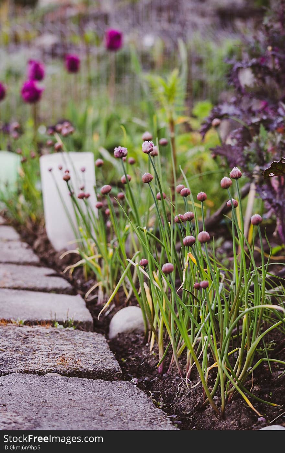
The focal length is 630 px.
> Tell me the distance from the viewpoint to the white rock near (126, 321). [inches]
approximately 43.9 inches
